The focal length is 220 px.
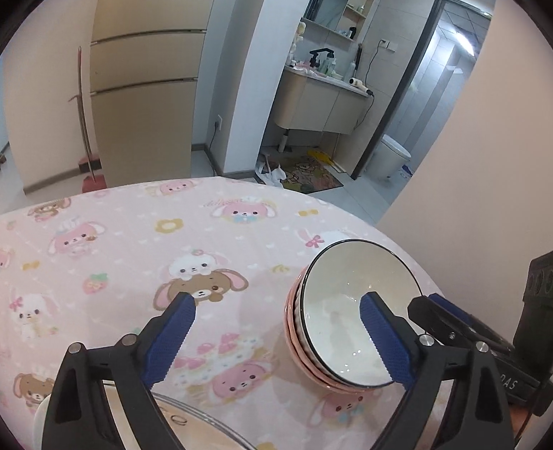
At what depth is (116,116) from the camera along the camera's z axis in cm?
72.2

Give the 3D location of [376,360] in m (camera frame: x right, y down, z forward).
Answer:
(0.079, 0.106, 0.138)

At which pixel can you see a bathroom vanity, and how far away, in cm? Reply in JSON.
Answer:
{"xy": [321, 98], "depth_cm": 130.0}

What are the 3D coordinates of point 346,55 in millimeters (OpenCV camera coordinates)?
(632, -1540, 1489)

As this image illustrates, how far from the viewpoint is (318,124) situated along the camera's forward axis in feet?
4.926

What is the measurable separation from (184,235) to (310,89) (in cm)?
133.6

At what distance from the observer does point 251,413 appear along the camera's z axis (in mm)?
136

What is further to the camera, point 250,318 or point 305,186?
point 305,186

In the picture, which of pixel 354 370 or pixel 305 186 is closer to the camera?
pixel 354 370

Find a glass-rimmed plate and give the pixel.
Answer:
(192, 426)

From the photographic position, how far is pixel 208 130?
1561 mm

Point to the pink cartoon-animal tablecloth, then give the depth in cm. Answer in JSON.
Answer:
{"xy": [135, 241], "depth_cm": 22.0}

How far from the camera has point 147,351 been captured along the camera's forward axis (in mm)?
59

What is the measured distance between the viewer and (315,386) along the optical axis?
16.5 cm

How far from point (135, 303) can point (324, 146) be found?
7.639ft

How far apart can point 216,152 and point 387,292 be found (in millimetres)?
1511

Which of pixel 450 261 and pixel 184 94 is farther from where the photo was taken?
pixel 184 94

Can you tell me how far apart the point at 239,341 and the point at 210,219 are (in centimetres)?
15.5

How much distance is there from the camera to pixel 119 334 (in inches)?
5.80

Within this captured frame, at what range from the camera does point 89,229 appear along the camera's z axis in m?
0.207
